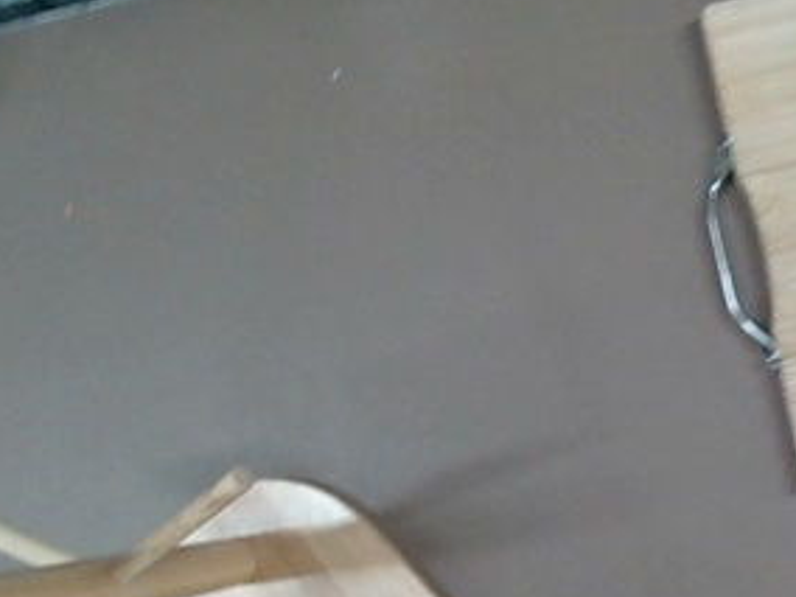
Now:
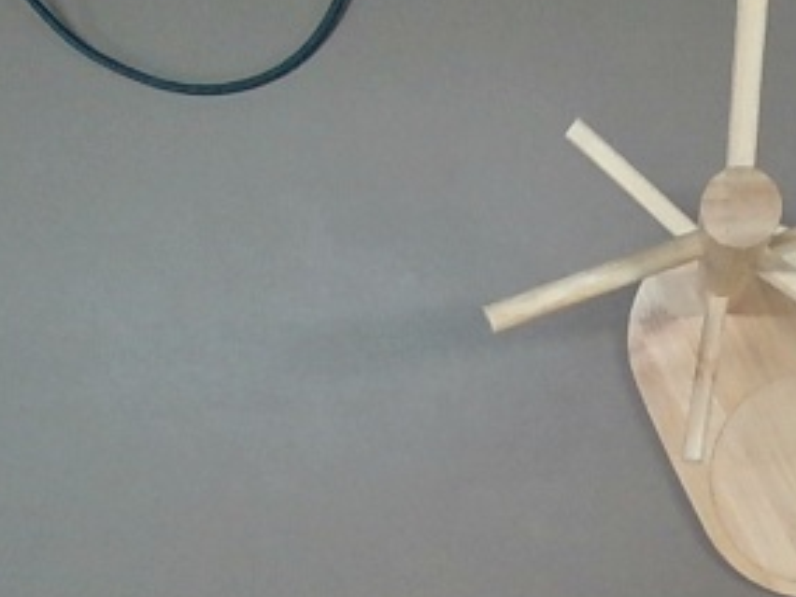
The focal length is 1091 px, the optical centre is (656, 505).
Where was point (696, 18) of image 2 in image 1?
[160, 279]
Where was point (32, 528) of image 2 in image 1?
out of view
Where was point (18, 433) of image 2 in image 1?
out of view
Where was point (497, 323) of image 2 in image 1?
out of view
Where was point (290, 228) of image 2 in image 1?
out of view
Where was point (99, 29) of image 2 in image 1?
out of view
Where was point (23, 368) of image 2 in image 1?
out of view
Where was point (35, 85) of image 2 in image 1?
out of view
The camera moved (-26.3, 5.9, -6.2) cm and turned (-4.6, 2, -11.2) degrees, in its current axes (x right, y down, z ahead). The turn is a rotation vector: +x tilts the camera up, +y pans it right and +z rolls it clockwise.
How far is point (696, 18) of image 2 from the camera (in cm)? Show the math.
Match in image 1: (160, 279)
Lens distortion: small
Corrected for the turn = (160, 279) rotated by (4.6, -2, 11.2) degrees = (166, 81)
Parallax in x = 166 - 696 = -530 px
Pixels from centre = 166 - 656 = -490 px
Depth = (focal length × move right - pixels from centre × move ahead) / parallax = (1091 × (-26.3) - (-490) × (-6.2)) / (-530) = (-28693.3 - 3038) / (-530) = -31731.3 / (-530) = 59.9 cm
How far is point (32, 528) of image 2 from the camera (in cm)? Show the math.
Match in image 1: out of view, so can't triangulate
Estimated depth ≈ 62.8 cm
